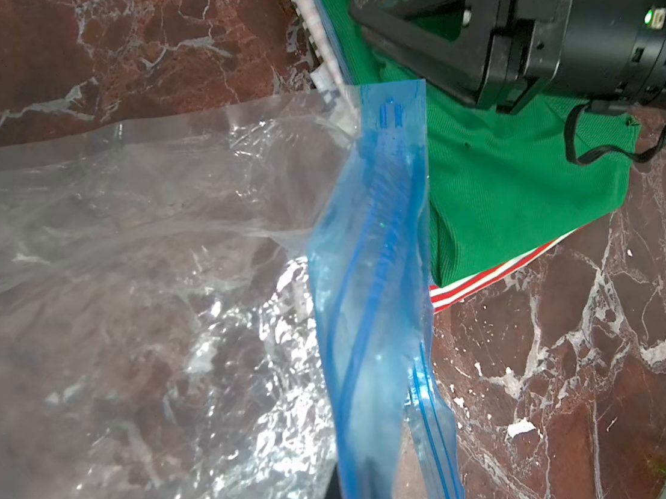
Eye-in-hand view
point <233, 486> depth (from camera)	23.3 centimetres
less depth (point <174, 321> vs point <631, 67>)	point <631, 67>
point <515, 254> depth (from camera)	26.1 centimetres
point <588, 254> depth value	35.6 centimetres
